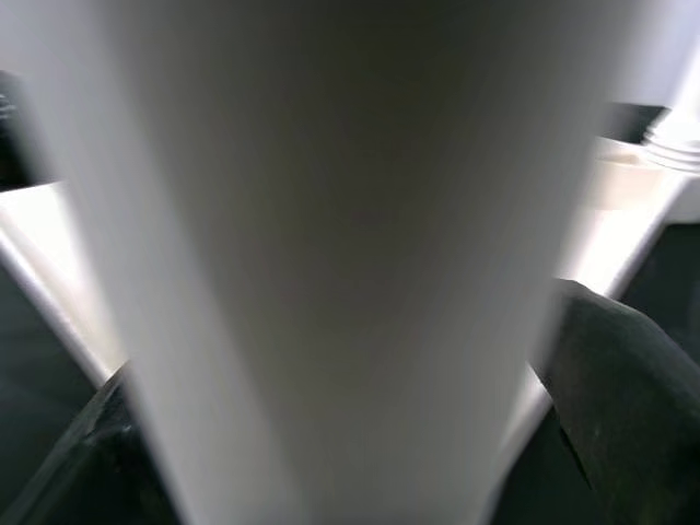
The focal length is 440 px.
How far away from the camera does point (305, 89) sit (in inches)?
2.66

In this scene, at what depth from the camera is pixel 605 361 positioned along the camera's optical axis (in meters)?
0.07

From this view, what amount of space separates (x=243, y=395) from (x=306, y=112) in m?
0.05

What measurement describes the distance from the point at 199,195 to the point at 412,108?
46 mm

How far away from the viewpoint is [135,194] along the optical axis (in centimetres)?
6.0

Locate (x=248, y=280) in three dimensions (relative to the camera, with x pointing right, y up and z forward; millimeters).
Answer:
(-20, -4, 87)

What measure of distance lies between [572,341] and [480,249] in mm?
22

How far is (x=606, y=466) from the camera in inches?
2.58

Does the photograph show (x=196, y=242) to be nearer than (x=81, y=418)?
No

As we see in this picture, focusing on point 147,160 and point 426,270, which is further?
point 426,270

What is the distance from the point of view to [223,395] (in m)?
0.06

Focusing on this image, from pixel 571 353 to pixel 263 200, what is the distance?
0.06 m

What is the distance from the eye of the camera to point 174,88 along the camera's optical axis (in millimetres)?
49

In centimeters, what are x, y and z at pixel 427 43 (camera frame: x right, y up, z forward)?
(0.8, 2.2, 4.5)

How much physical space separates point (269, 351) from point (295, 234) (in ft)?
0.06

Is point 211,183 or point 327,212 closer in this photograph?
point 327,212

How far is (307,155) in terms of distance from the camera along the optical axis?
8.0cm

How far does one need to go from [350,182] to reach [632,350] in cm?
5.0

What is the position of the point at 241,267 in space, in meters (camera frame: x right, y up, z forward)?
(-0.022, -0.002, 0.089)

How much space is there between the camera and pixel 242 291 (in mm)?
84

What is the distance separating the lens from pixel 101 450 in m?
0.06
